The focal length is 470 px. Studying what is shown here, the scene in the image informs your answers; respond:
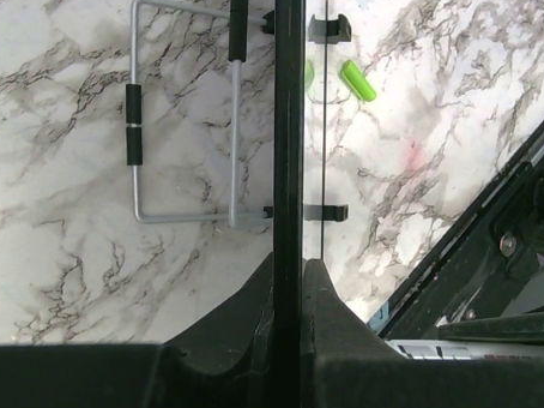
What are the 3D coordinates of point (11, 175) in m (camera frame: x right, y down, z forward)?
(-0.159, -0.017, 0.301)

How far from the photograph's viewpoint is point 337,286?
0.429 meters

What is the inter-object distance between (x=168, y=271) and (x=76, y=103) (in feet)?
0.429

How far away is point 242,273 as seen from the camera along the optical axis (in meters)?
0.382

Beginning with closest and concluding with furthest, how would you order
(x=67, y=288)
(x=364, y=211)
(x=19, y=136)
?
(x=19, y=136) < (x=67, y=288) < (x=364, y=211)

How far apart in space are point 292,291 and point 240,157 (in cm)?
27.8

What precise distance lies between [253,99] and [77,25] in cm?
13.0

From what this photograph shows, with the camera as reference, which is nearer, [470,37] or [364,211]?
[364,211]

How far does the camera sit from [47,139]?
0.308 m

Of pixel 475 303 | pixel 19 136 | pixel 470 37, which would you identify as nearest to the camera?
pixel 19 136

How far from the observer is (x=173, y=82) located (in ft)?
1.121

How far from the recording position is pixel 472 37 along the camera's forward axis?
0.488 meters

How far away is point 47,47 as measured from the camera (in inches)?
11.94

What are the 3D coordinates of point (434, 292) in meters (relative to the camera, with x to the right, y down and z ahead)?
(0.177, 0.096, 0.498)

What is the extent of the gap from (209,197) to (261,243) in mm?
60

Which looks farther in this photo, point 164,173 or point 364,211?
point 364,211

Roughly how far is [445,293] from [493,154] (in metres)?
0.170

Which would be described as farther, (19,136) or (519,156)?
(519,156)

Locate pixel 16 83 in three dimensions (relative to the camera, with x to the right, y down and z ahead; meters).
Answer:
(-0.155, -0.073, 0.297)

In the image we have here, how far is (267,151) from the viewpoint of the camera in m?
0.382

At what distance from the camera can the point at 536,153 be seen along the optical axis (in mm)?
563

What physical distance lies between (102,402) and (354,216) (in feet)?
1.339

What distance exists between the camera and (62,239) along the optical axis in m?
0.317
